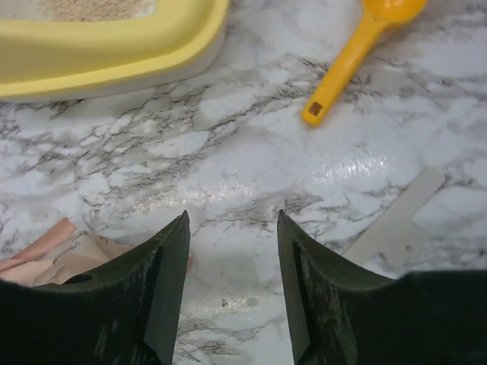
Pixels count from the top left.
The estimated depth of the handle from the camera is eleven inches.
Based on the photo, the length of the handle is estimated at four inches.
